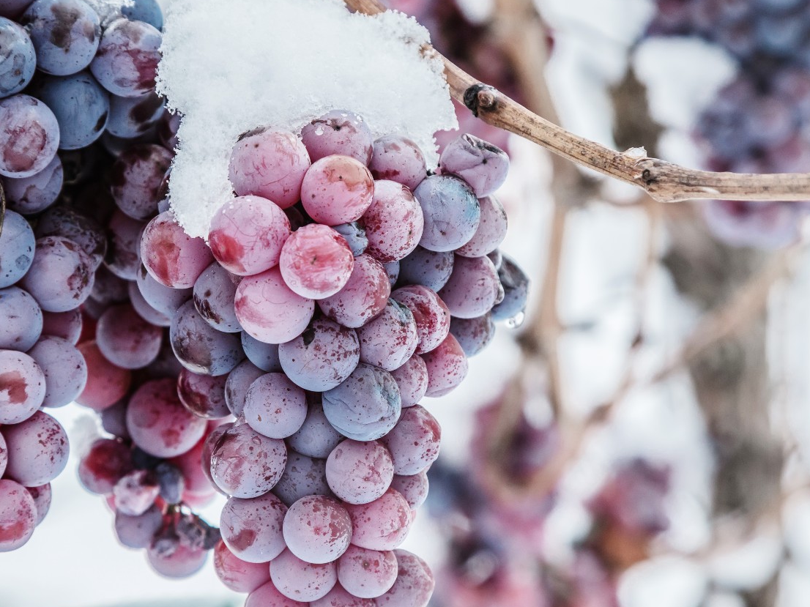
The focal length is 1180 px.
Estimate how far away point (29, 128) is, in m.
0.217
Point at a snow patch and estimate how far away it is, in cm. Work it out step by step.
Pixel: (285, 79)
Opposite edges: (166, 96), (433, 59)
Span in the image = sqrt((433 - 166)^2 + (96 - 59)^2) = 270 px
Actual span ≈ 5.3 cm
Distance = focal length * actual span / span in the image = 1180 * 5.3 / 270 = 23.2 cm
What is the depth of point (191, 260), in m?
0.219
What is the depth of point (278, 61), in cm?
22.9
